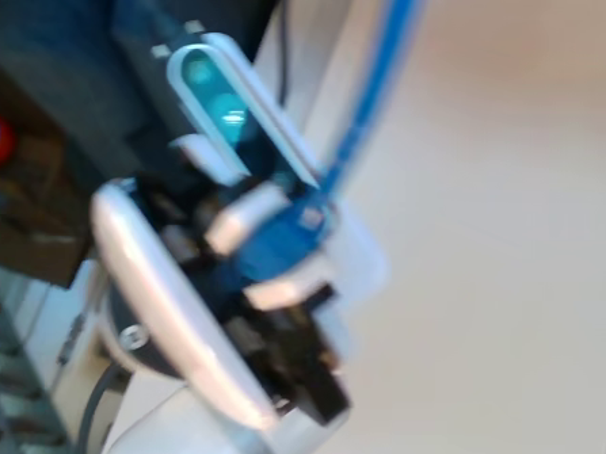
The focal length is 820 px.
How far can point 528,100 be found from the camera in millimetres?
1748

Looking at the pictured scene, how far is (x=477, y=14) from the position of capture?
1860mm

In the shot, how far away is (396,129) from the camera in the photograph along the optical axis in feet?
5.745

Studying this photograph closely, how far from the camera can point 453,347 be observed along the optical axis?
5.068 feet

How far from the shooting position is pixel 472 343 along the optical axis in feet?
5.063

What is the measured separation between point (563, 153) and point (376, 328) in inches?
20.51

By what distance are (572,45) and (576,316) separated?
62.0 cm

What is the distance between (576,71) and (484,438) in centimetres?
80.1

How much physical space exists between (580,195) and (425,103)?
371 mm

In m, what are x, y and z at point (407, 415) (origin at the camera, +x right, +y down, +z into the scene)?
(0.186, 0.336, 1.508)

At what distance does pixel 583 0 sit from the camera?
1.848 metres

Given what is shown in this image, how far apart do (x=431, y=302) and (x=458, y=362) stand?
12.2 centimetres

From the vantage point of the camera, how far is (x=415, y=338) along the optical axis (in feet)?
5.128

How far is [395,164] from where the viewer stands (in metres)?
1.716

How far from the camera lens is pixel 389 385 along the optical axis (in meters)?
1.535

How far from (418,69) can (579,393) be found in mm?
751

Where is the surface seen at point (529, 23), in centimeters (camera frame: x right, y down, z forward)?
(50.0, -45.0, 183.8)

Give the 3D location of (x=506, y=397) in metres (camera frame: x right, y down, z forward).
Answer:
(0.357, 0.300, 1.494)
